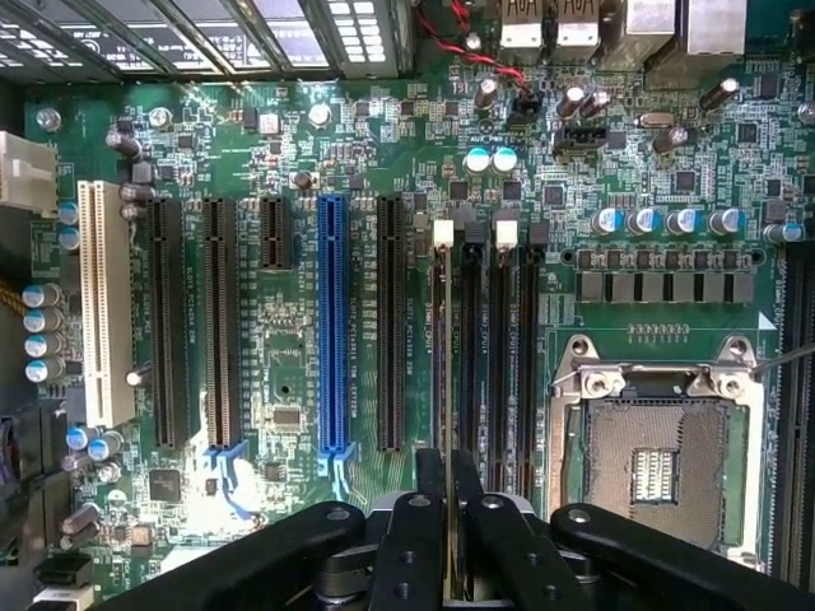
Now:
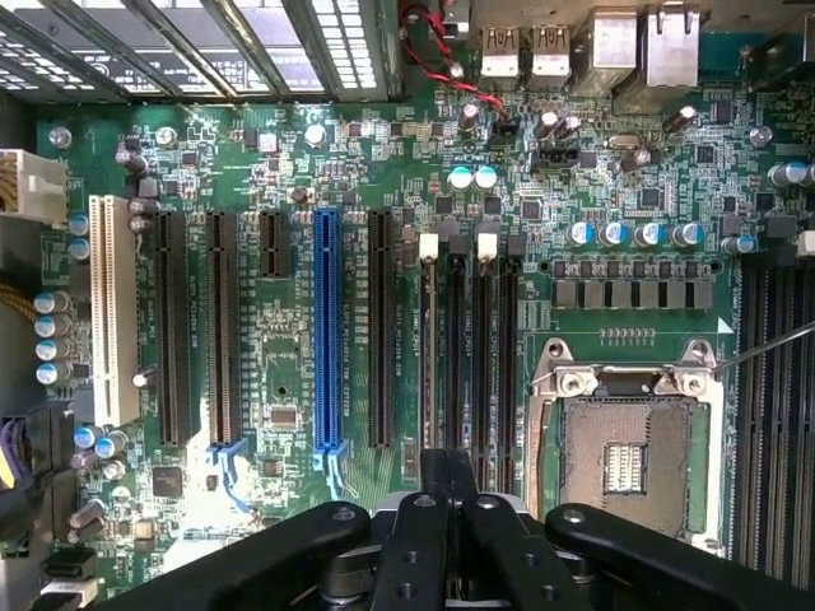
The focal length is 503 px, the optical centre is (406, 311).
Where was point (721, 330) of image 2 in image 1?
[762, 326]
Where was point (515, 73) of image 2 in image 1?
[537, 44]
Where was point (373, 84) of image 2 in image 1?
[382, 58]
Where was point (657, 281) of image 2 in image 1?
[693, 273]
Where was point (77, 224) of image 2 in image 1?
[66, 212]
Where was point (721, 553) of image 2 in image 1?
[760, 568]
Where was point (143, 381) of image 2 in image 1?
[137, 379]
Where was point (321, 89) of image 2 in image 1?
[326, 65]
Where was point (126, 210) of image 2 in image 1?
[118, 197]
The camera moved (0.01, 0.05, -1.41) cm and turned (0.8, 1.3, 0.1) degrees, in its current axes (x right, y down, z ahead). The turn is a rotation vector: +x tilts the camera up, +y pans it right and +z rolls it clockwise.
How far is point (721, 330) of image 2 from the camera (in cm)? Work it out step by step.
Match in image 1: (762, 326)
Lens distortion: small
With the camera's turn undone = (762, 326) rotated by (-0.8, -1.3, -0.1) degrees = (745, 332)
Shift in x = 745 - 721 = 24 px
Pixels from centre = 745 - 406 = 339 px
Depth = (focal length × move right - pixels from centre × move ahead) / shift = (503 × 0.01 - 339 × (-1.41)) / 24 = (5.03 - (-477.99)) / 24 = 483.02 / 24 = 20.1 cm
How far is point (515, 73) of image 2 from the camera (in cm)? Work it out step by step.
Match in image 1: (537, 44)
Lens distortion: small
With the camera's turn undone = (537, 44) rotated by (-0.8, -1.3, -0.1) degrees = (524, 54)
Shift in y = 54 - 73 = -19 px
Pixels from centre = 54 - 311 = -257 px
Depth = (focal length × move down - pixels from centre × move ahead) / shift = (503 × 0.05 - (-257) × (-1.41)) / (-19) = (25.15 - 362.37) / (-19) = -337.22 / (-19) = 17.7 cm
